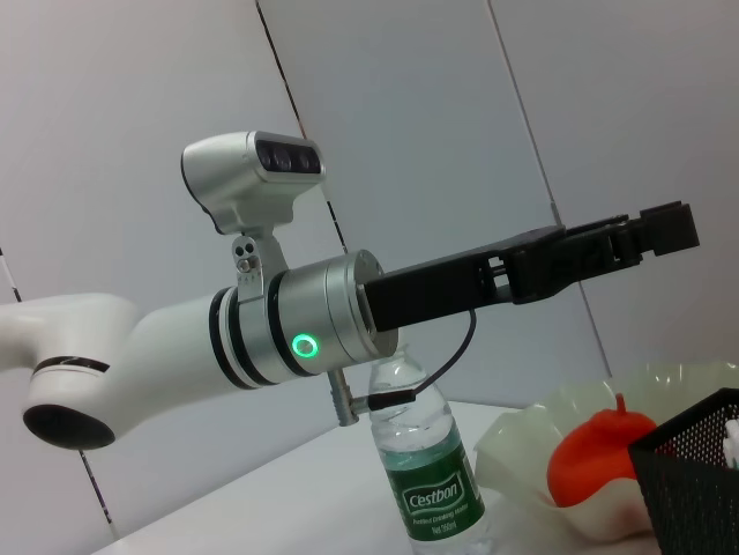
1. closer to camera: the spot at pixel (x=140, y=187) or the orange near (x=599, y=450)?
The orange near (x=599, y=450).
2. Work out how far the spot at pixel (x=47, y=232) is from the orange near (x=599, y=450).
65.7 centimeters.
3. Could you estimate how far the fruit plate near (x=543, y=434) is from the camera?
58.7 centimeters.
